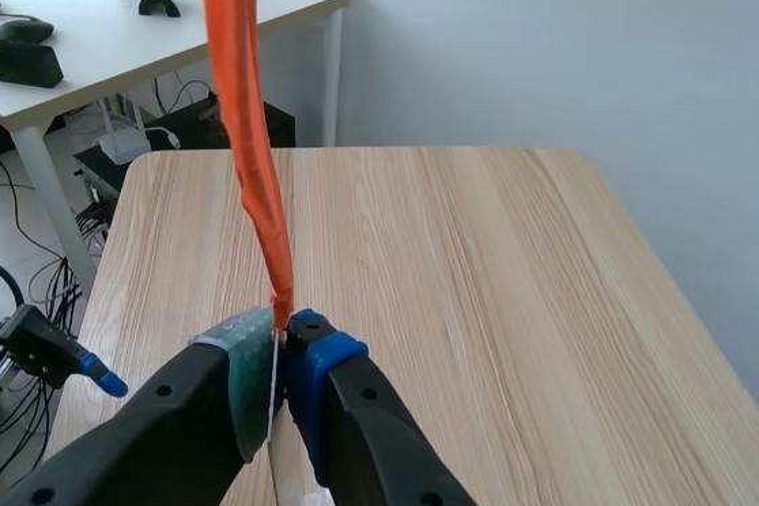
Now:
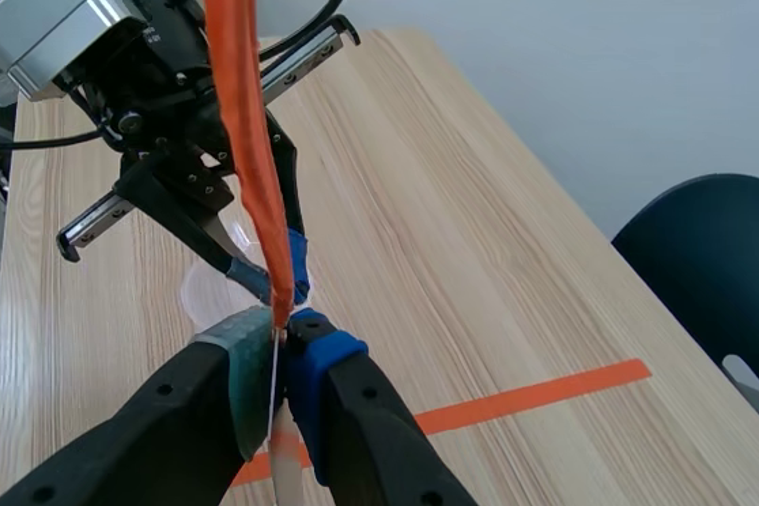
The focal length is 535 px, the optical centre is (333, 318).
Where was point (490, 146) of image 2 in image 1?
[668, 336]
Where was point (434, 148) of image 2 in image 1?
[593, 331]
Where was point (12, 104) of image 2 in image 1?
[127, 163]
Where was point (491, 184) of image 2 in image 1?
[669, 400]
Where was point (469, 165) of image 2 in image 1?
[639, 364]
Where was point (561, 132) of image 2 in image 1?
[736, 275]
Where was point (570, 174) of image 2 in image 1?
[740, 324]
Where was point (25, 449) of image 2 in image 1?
out of view
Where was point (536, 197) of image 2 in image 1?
[733, 433]
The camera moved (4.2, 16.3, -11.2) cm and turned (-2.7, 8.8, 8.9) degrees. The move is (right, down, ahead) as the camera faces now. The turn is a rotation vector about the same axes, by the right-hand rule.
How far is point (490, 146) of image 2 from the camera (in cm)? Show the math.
In image 1: (668, 336)
Lens distortion: small
With the camera's turn undone = (668, 336) rotated by (2.7, -8.8, -8.9) degrees = (561, 268)
Shift in y = 268 - 146 = 122 px
Pixels from centre = 268 - 318 = -50 px
Depth = (focal length * move down - pixels from centre * move ahead) / shift = (535 * 16.3 - (-50) * (-11.2)) / 122 = (8720.5 - 560) / 122 = 8160.5 / 122 = 66.9 cm
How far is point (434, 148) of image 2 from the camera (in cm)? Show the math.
In image 1: (593, 331)
Lens distortion: small
With the camera's turn undone = (593, 331) rotated by (2.7, -8.8, -8.9) degrees = (495, 274)
Shift in y = 274 - 148 = 126 px
Pixels from centre = 274 - 318 = -44 px
Depth = (focal length * move down - pixels from centre * move ahead) / shift = (535 * 16.3 - (-44) * (-11.2)) / 126 = (8720.5 - 492.8) / 126 = 8227.7 / 126 = 65.3 cm
